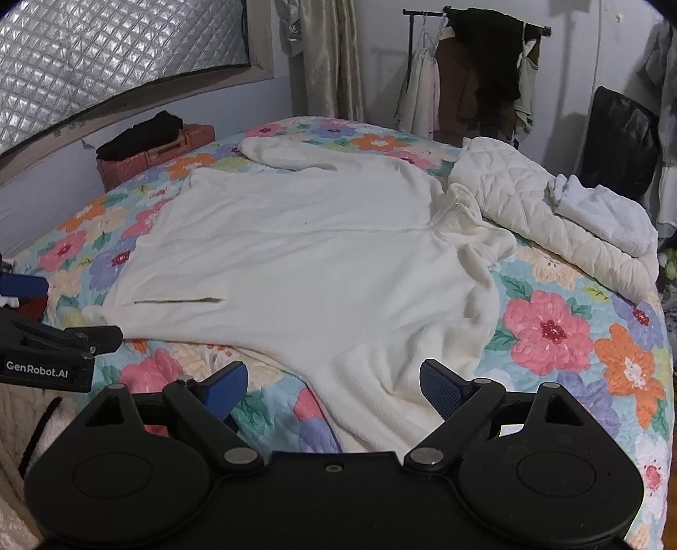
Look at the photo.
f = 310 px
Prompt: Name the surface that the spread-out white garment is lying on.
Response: A bed with a floral cover

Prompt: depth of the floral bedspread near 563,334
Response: About 0.387 meters

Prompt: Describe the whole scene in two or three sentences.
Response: A cream-white garment is spread out on a bed covered with a colorful floral quilt, with a folded off-white quilted item at the right. Clothes hang from a rack by the far wall, a reddish case with dark cloth on top sits at the left, and a silvery quilted sheet covers the window. Black gripper parts are visible along the bottom and left edges.

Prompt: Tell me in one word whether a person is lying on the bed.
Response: No

